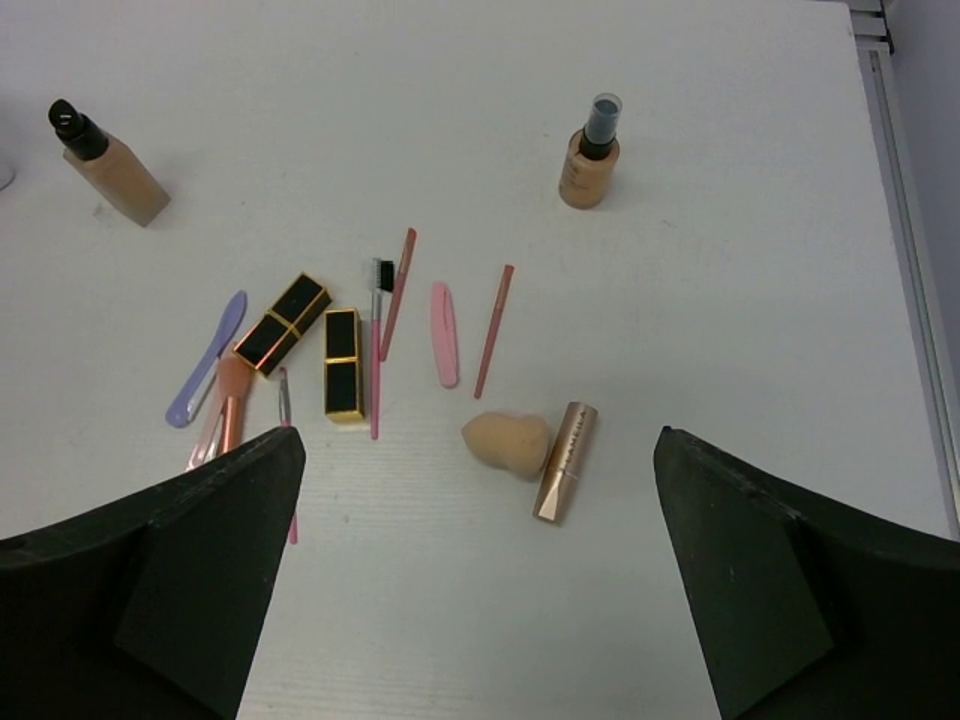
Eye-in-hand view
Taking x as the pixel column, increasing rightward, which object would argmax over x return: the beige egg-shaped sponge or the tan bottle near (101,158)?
the beige egg-shaped sponge

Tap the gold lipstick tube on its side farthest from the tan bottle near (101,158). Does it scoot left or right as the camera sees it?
left

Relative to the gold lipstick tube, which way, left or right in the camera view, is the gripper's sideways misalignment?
left

